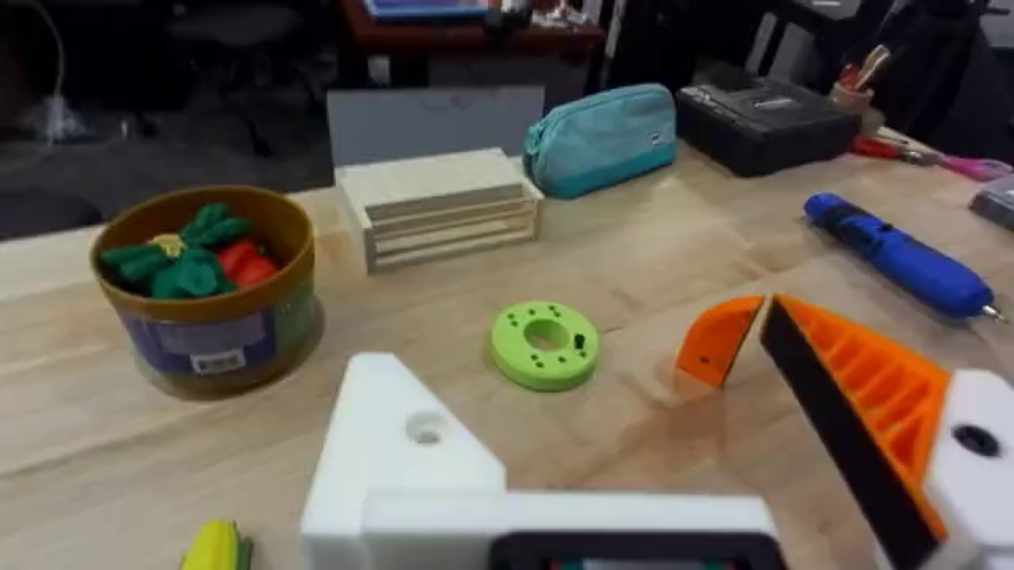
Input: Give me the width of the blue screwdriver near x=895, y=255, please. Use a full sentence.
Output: The physical width of the blue screwdriver near x=895, y=255 comes out to 48 millimetres.
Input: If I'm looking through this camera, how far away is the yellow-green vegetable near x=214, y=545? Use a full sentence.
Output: The distance from the camera to the yellow-green vegetable near x=214, y=545 is 309 millimetres.
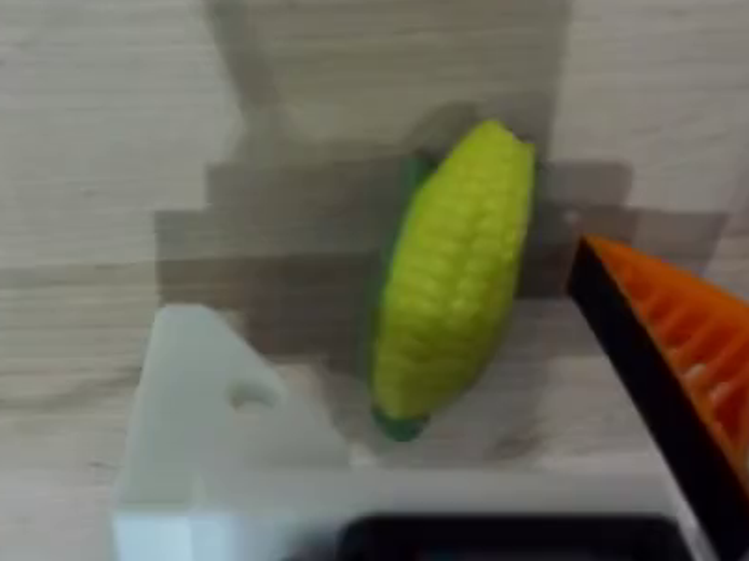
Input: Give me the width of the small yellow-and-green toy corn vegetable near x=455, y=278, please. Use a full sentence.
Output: The physical width of the small yellow-and-green toy corn vegetable near x=455, y=278 comes out to 33 millimetres.
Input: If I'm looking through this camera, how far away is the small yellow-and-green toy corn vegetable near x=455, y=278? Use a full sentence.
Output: The distance from the camera to the small yellow-and-green toy corn vegetable near x=455, y=278 is 164 millimetres.
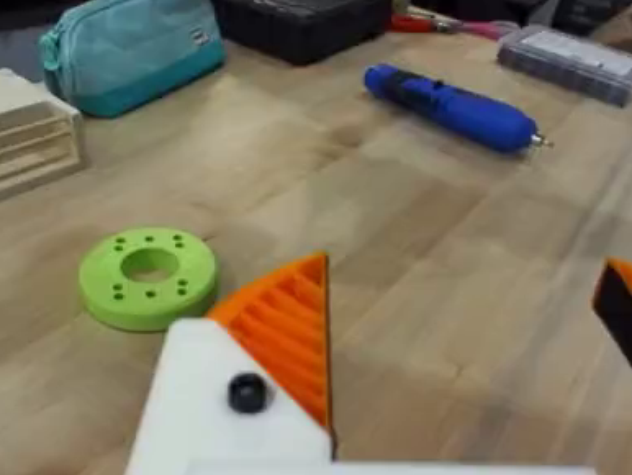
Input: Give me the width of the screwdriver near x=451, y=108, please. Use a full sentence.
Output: The physical width of the screwdriver near x=451, y=108 comes out to 46 millimetres.
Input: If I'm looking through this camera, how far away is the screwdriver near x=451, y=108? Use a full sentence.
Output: The distance from the camera to the screwdriver near x=451, y=108 is 634 millimetres.
